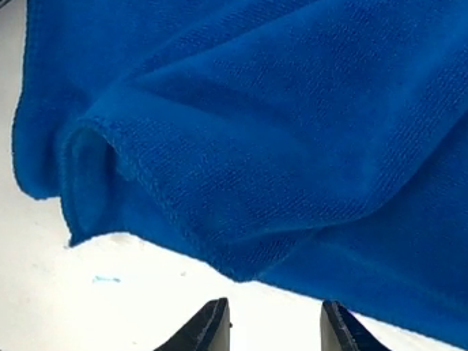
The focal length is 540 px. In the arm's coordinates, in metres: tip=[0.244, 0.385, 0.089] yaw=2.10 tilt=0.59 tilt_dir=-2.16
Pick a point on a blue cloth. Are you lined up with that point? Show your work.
Blue cloth: pixel (423, 121)
Spot straight below the gripper: (319, 245)
Gap right in the image ~ 0.034 m
Gap up in the image ~ 0.048 m
Image right, in the arm's axes = (cos(yaw), sin(yaw)) = (cos(2.10), sin(2.10)) = (-0.505, 0.863)
Image up, in the arm's axes = (-sin(yaw), cos(yaw)) = (-0.863, -0.505)
Move = gap right * image right + gap up * image up = 0.034 * (-0.505, 0.863) + 0.048 * (-0.863, -0.505) = (-0.059, 0.005) m
New position = tip + move = (0.244, 0.385) + (-0.059, 0.005) = (0.185, 0.390) m
Distance to move = sqrt((-0.059)**2 + 0.005**2) = 0.059 m
Lined up (within 0.02 m)? 0.059 >= 0.02, so no
